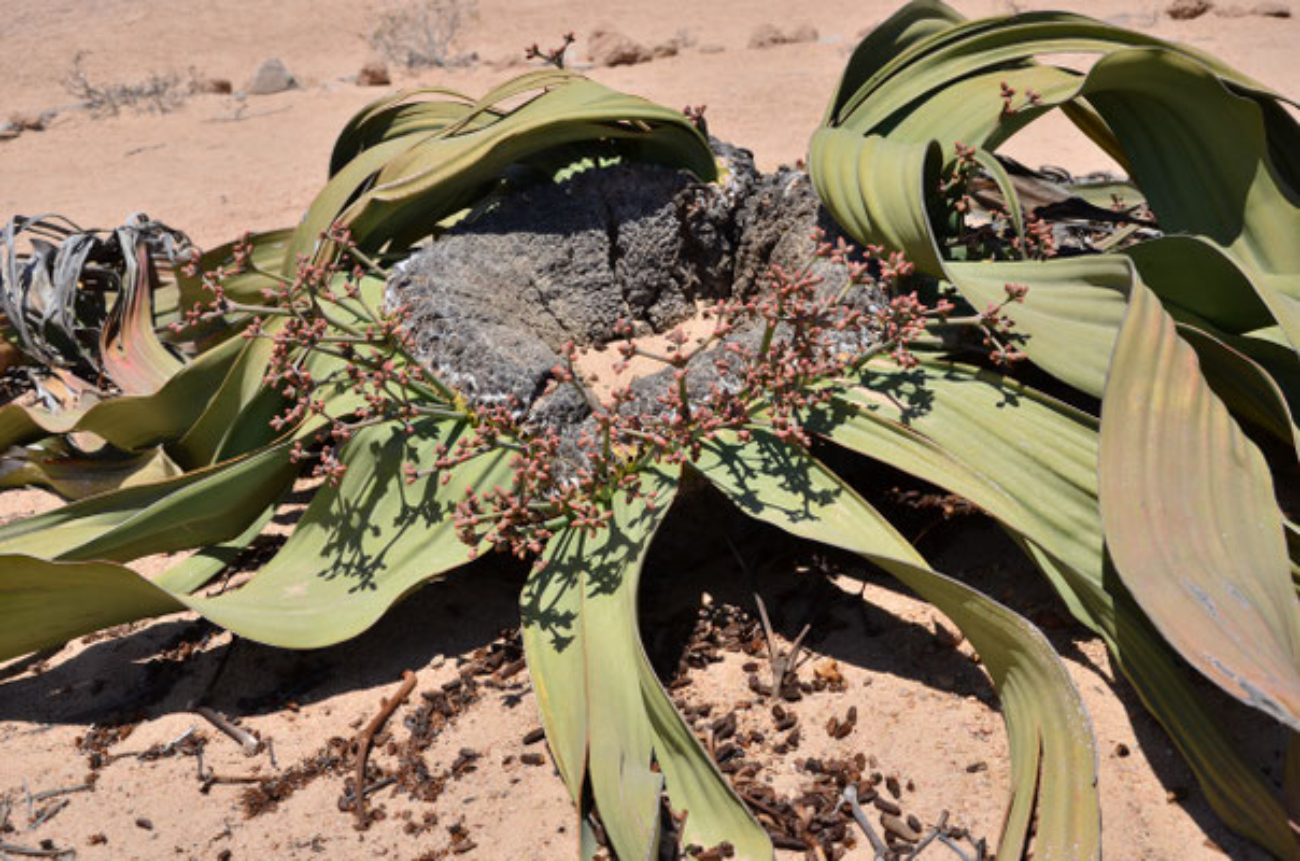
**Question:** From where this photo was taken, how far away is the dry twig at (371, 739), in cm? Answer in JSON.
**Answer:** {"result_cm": 147}

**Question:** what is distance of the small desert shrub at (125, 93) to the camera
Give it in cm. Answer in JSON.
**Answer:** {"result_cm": 390}

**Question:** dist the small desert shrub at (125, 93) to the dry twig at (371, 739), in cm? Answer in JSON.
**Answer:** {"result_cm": 279}

